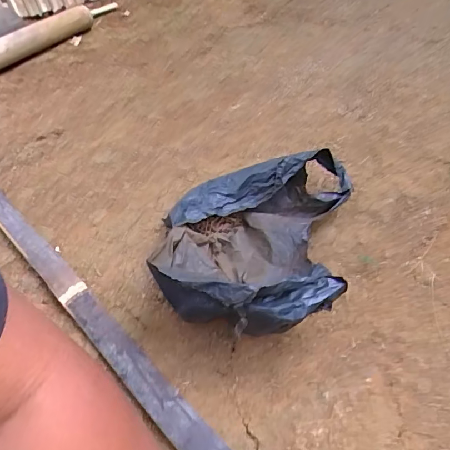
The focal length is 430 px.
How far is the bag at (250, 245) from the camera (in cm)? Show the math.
Edges: (156, 280), (347, 282)
Physical size ≈ 23.4 cm
Apparent size = √((347 − 156)² + (282 − 280)²) = 191 px
Depth = focal length × physical size ÷ apparent size = 430 × 23.4 ÷ 191 = 52.7 cm
